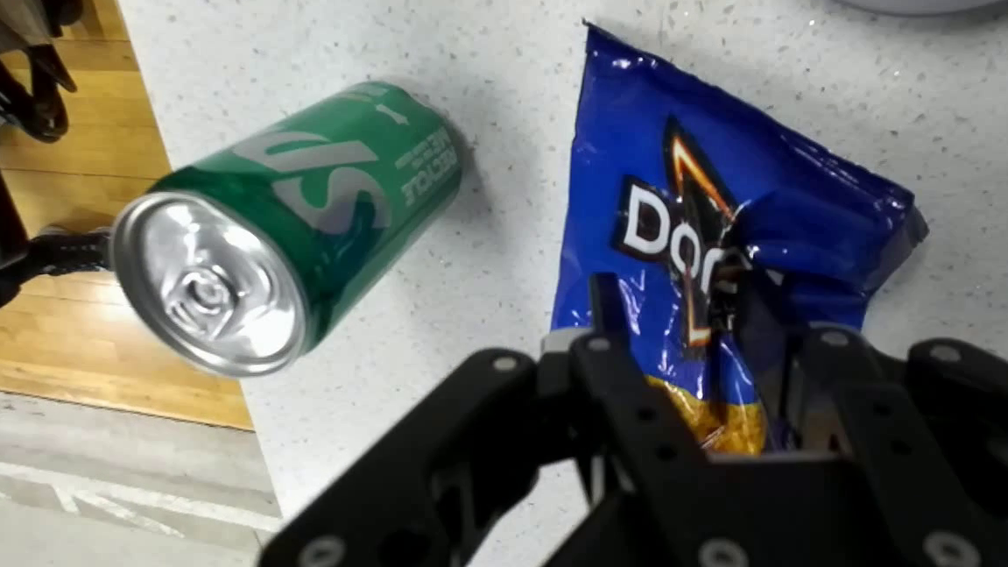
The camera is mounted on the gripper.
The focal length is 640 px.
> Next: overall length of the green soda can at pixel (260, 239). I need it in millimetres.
Approx. 106 mm.
